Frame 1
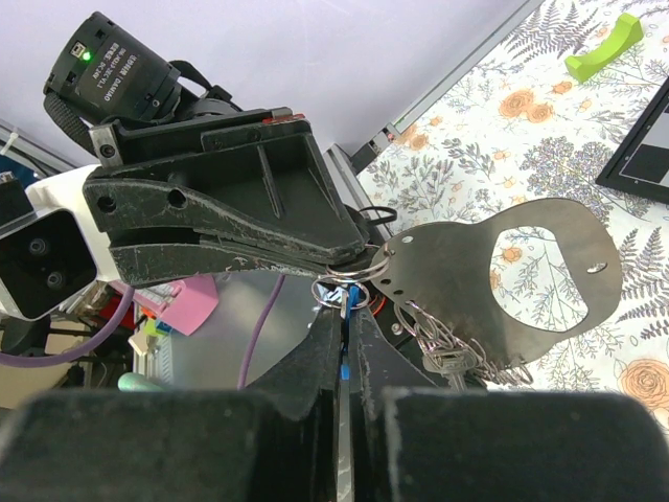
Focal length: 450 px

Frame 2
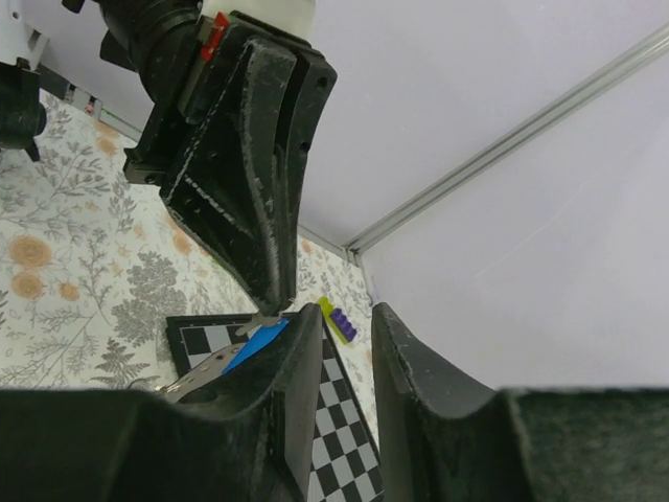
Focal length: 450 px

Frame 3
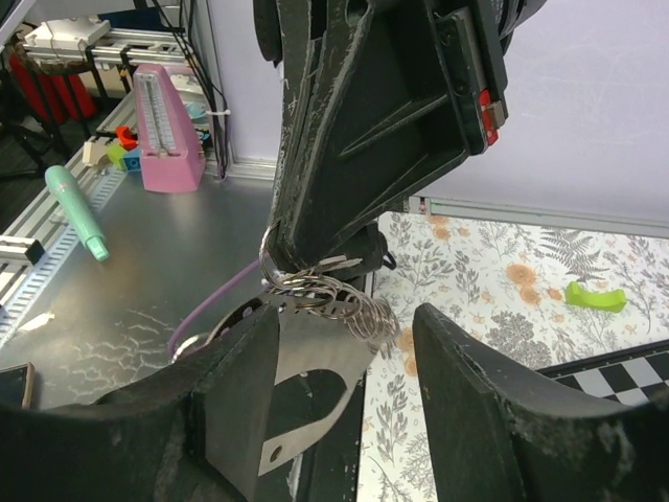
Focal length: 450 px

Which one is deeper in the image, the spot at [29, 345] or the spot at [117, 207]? spot at [117, 207]
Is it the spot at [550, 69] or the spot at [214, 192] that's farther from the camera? spot at [214, 192]
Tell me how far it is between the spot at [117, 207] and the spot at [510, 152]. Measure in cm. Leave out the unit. 68.4
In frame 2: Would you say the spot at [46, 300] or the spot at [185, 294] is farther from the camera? spot at [185, 294]
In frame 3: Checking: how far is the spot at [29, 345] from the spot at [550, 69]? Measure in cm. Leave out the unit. 82.9
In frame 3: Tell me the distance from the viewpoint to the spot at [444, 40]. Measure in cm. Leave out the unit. 15.2
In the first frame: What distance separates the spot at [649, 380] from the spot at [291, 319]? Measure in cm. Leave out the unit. 44.2
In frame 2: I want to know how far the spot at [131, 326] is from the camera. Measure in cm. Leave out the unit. 52.1
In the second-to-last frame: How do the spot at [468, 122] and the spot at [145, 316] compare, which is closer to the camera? spot at [145, 316]
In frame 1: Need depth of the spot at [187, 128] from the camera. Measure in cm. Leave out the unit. 20.6
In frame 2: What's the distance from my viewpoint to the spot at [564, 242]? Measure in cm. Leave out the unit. 78.6
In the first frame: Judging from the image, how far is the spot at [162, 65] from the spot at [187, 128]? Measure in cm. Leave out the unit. 8.3
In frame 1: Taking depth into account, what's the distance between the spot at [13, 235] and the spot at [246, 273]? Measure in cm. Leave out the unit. 59.6
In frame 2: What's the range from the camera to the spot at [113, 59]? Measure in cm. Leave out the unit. 28.8
